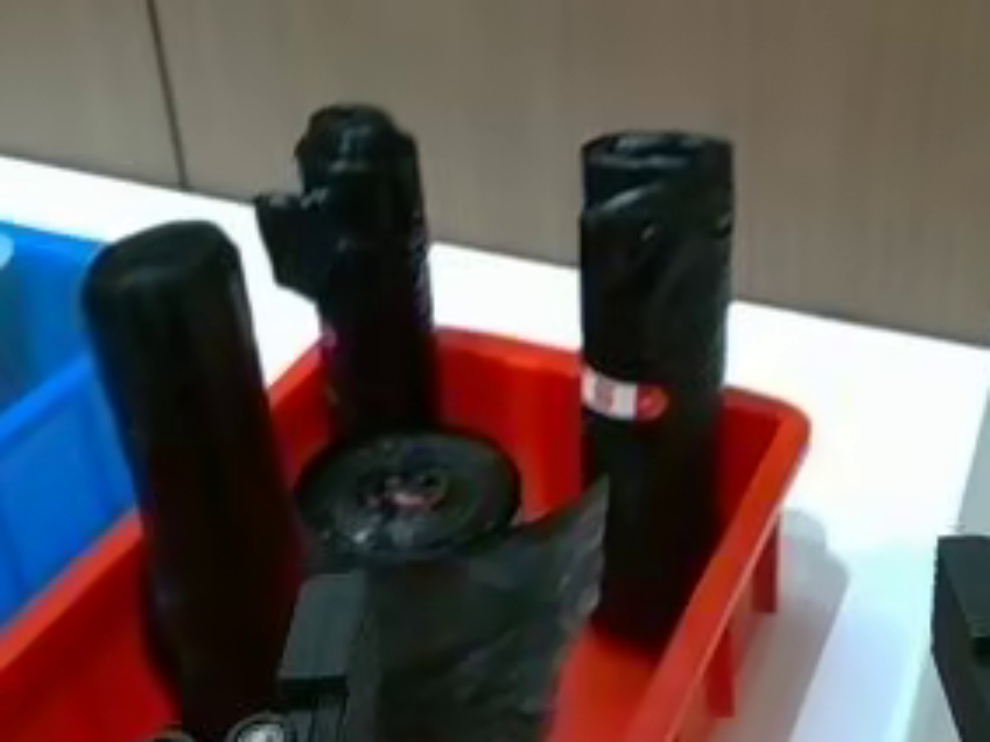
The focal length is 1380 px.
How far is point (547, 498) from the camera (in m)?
0.498
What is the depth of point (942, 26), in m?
0.552
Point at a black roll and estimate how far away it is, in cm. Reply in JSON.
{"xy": [655, 190], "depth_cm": 39.2}
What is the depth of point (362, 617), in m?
0.151
